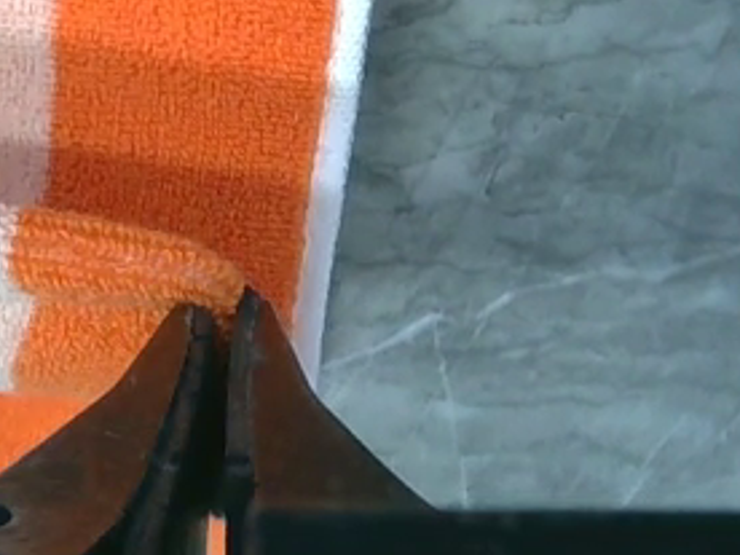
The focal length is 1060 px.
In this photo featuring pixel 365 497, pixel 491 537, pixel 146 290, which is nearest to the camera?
pixel 491 537

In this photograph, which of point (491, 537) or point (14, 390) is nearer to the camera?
point (491, 537)

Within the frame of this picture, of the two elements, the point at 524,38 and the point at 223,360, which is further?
the point at 524,38

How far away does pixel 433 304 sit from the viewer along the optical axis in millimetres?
214

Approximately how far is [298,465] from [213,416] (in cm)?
2.4

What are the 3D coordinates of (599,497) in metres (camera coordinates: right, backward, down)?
(0.048, -0.234, 0.046)

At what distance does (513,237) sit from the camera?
0.687 feet

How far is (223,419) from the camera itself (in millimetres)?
111

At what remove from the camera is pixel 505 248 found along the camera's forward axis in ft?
0.689

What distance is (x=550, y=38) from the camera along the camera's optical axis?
19.4 centimetres

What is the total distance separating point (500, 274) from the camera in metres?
0.212

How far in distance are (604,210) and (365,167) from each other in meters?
0.047

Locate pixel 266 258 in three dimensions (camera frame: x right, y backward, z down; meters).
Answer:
(-0.017, -0.170, -0.003)

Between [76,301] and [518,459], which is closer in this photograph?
[76,301]

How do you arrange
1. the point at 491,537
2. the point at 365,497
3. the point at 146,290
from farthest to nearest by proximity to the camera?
1. the point at 146,290
2. the point at 365,497
3. the point at 491,537

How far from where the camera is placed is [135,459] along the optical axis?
8.9 cm

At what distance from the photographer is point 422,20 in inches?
7.53

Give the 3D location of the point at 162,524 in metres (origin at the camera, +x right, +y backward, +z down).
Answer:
(-0.015, -0.075, 0.017)

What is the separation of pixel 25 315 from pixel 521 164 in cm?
9.7

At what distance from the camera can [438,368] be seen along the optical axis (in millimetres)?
220

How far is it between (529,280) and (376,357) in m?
0.034

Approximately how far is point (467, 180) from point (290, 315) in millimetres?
51
